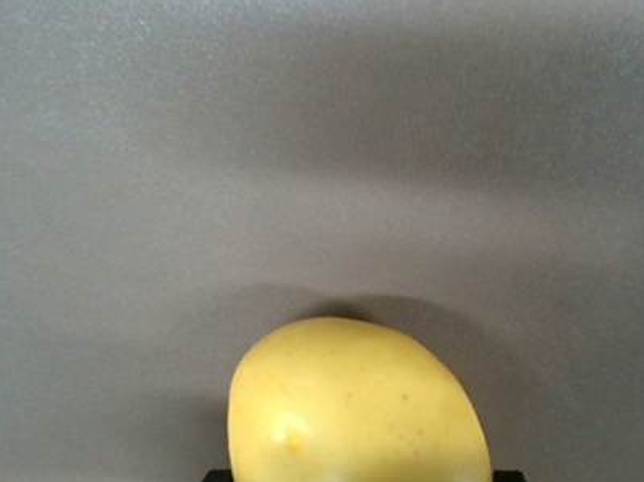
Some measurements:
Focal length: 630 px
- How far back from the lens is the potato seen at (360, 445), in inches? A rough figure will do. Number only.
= 5
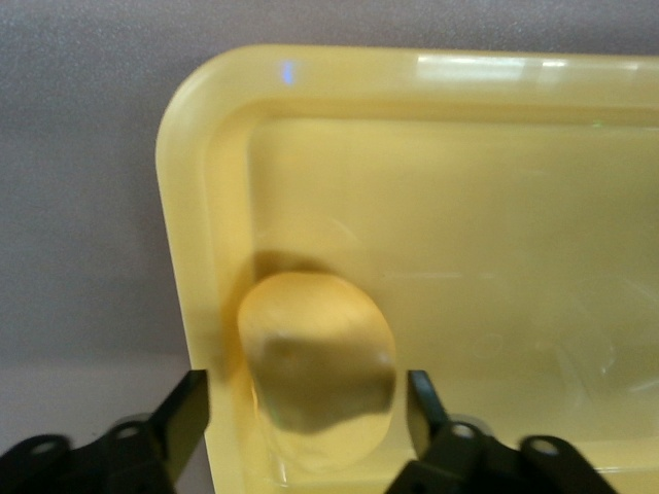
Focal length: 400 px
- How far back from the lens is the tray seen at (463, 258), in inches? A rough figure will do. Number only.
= 7
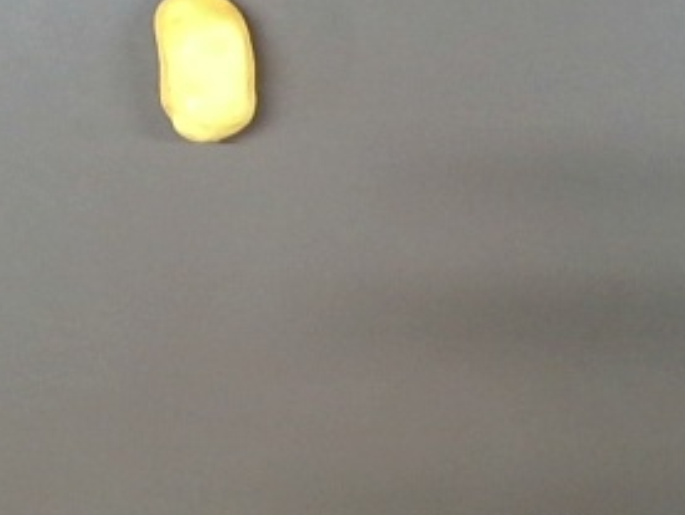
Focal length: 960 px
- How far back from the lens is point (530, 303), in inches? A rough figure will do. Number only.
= 25
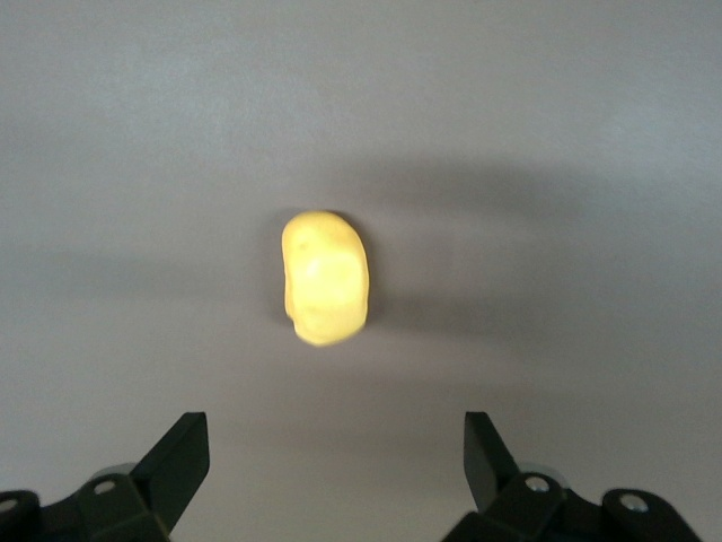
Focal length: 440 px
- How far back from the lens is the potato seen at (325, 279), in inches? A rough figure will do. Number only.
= 10
